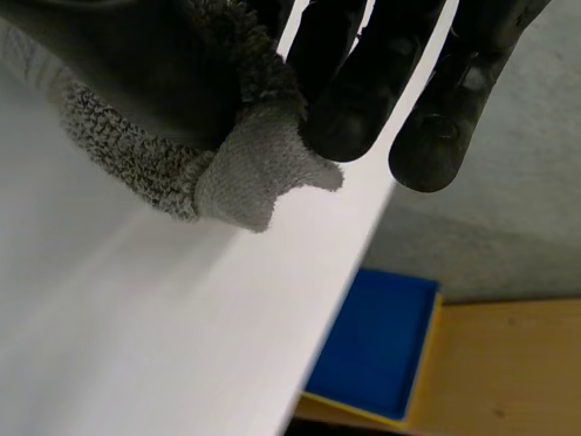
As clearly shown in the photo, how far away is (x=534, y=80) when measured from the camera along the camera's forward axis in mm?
635

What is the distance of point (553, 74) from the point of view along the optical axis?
620 millimetres

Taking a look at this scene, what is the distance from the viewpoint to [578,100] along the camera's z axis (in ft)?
2.066

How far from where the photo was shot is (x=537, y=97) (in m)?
0.650

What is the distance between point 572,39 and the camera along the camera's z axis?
58.3cm

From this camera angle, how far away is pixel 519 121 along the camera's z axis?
2.247 ft

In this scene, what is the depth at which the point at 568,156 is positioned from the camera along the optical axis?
0.687 meters
